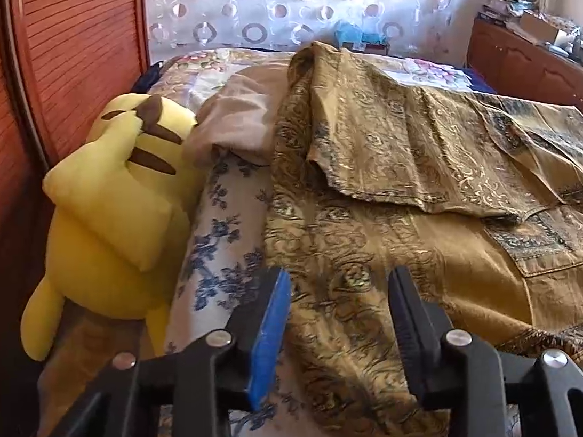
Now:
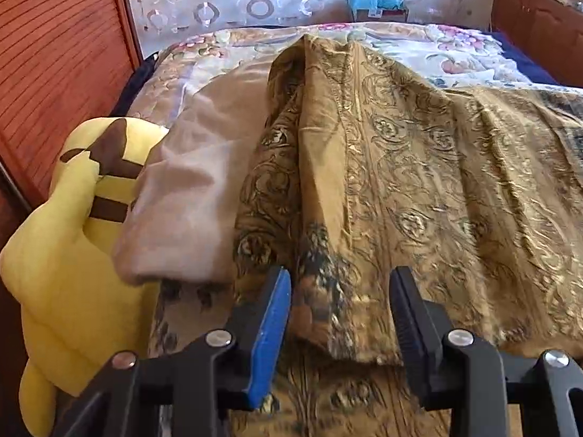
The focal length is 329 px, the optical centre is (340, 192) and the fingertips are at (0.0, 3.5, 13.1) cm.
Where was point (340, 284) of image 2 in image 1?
[333, 153]
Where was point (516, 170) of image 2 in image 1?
[444, 127]
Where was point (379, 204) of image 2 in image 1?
[355, 127]
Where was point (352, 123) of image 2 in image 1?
[342, 88]
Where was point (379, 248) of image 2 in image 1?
[355, 145]
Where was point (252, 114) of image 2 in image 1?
[278, 84]
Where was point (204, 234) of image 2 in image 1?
[256, 128]
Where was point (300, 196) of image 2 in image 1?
[311, 116]
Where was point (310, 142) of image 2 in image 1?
[319, 91]
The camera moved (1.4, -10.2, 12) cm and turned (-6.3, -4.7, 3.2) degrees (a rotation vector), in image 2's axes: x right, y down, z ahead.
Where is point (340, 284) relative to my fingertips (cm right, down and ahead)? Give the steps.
In image 1: (333, 153)
Lens distortion: small
Corrected for the turn = (333, 153) rotated by (6.3, 4.7, -3.2) degrees = (357, 115)
Parallax in y = 115 - 284 = -169 px
Pixels from centre = 115 - 192 = -77 px
Depth = (focal length * move down - pixels from centre * move ahead) / parallax = (329 * (-10.2) - (-77) * 12) / (-169) = (-3355.8 - (-924)) / (-169) = -2431.8 / (-169) = 14.4 cm
Right of the camera ~ 0.0 cm
Down from the camera ~ 4.2 cm
From the fingertips = (right, down, depth) - fingertips = (0.0, 4.2, 14.4) - (0.0, 3.5, 13.1) = (0.0, 0.7, 1.3) cm
Between the fingers? maybe
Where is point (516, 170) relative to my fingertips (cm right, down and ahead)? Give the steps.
In image 1: (444, 127)
Lens distortion: significant, but it mostly cancels in the depth
Corrected for the turn = (444, 127) rotated by (6.3, 4.7, -3.2) degrees = (473, 79)
Parallax in y = 79 - 170 = -91 px
Pixels from centre = 79 - 192 = -113 px
Depth = (focal length * move down - pixels from centre * move ahead) / parallax = (329 * (-10.2) - (-113) * 12) / (-91) = (-3355.8 - (-1356)) / (-91) = -1999.8 / (-91) = 22.0 cm
Right of the camera ~ 13.1 cm
Down from the camera ~ -1.6 cm
From the fingertips = (right, down, depth) - fingertips = (13.1, -1.6, 22.0) - (0.0, 3.5, 13.1) = (13.1, -5.1, 8.9) cm
Between the fingers? no
